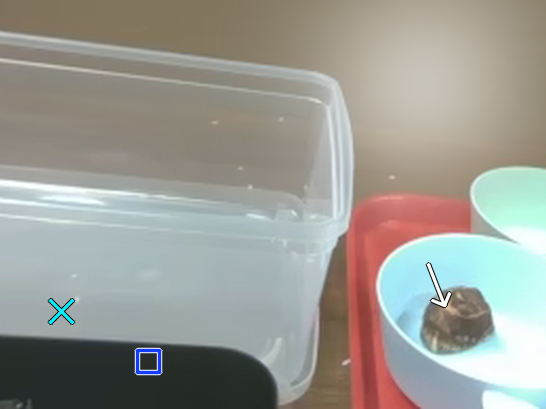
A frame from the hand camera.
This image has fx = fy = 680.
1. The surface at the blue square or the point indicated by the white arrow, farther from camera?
point indicated by the white arrow
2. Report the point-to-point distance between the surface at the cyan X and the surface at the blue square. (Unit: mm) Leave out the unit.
47
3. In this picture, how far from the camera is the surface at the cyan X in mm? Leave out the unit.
312
